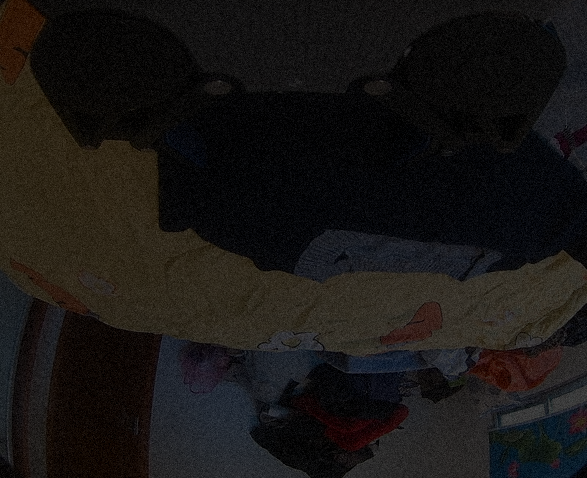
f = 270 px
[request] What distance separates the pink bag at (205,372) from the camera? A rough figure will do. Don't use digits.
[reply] One hundred fifty centimetres.
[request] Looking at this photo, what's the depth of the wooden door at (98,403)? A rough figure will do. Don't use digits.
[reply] One hundred thirty centimetres.
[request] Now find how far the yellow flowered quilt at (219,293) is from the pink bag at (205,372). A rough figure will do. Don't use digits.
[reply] One hundred fifty-seven centimetres.
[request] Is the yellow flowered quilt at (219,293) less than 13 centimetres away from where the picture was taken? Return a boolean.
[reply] False
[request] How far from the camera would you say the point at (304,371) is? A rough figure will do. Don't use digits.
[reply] One hundred forty-three centimetres.
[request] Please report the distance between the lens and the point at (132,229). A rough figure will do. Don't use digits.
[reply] Nineteen centimetres.
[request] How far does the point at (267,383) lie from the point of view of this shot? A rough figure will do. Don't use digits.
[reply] One hundred forty-two centimetres.
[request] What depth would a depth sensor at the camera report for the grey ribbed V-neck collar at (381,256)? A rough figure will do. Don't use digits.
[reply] Twenty-two centimetres.
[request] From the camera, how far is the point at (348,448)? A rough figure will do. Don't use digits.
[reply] One hundred eleven centimetres.
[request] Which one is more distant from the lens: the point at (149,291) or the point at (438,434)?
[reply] The point at (438,434).
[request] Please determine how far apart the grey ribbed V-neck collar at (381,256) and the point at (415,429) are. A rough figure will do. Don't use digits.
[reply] Two hundred sixty-one centimetres.
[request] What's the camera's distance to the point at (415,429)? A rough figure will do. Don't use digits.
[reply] One hundred eighty-four centimetres.
